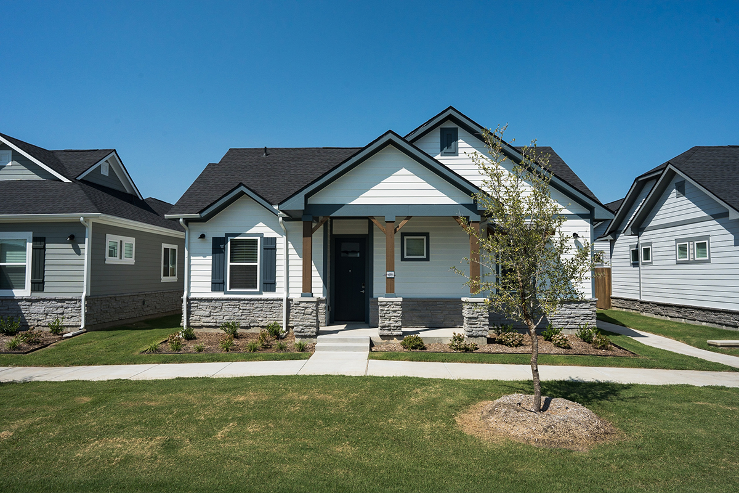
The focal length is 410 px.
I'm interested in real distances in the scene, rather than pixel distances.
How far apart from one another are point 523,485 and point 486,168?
417 cm

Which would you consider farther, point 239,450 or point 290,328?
point 290,328

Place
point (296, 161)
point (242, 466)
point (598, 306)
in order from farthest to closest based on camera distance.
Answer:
point (598, 306) → point (296, 161) → point (242, 466)

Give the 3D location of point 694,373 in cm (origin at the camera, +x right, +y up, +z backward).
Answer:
(686, -268, -862)

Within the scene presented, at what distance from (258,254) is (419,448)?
29.7ft

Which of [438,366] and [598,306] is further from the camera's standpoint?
[598,306]

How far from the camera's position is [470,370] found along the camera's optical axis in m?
8.63

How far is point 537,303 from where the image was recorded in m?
6.16

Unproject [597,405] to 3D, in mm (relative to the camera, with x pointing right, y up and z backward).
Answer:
(3614, -2519, -6492)

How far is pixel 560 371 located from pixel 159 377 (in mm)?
8234

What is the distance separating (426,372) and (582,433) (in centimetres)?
347

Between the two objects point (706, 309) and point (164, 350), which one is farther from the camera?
point (706, 309)

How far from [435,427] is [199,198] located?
11292 mm

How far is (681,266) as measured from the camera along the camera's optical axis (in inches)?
612

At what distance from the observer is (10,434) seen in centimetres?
546

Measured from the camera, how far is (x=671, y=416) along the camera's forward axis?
5.98 m

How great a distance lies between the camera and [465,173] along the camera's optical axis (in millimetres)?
13164

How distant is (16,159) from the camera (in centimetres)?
1495

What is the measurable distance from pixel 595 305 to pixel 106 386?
40.5ft

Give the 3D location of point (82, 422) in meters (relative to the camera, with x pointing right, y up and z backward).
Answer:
(-4.07, -2.50, -5.81)

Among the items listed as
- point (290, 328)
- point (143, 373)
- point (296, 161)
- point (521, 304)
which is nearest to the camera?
point (521, 304)

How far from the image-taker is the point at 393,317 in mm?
10867

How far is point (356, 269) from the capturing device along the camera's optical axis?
1339 cm
